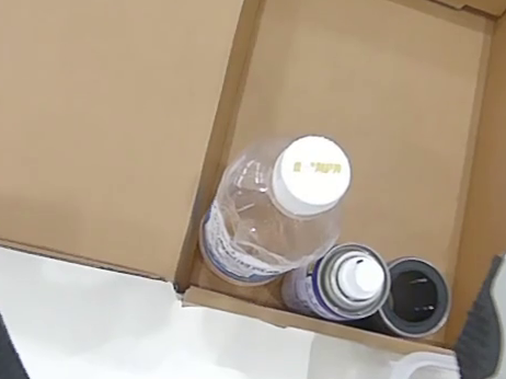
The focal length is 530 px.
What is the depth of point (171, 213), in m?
0.32
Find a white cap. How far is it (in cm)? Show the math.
Pixel: (310, 182)
Edge pixels: (310, 136), (310, 216)
Size in the image = 216 - 136 = 80 px
Real size ≈ 3.3 cm
Distance = focal length * real size / size in the image = 530 * 3.3 / 80 = 21.9 cm
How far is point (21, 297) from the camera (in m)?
0.36
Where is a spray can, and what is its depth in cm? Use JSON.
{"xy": [349, 283], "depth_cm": 29.7}
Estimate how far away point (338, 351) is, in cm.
39.3
